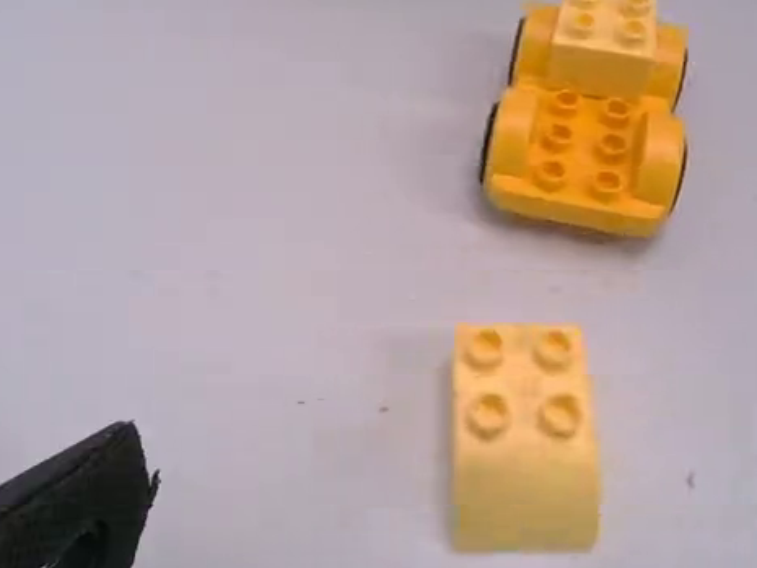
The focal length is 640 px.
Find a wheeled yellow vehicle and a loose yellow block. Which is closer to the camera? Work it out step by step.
Wheeled yellow vehicle: pixel (591, 119), depth: about 20.4 cm
Loose yellow block: pixel (523, 438), depth: about 14.5 cm
Comparison: 14.5 < 20.4
Closer: loose yellow block
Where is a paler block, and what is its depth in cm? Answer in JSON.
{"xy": [604, 48], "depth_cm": 20.0}
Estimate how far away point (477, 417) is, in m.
0.144
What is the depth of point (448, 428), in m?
0.166
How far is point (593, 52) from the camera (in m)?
0.201
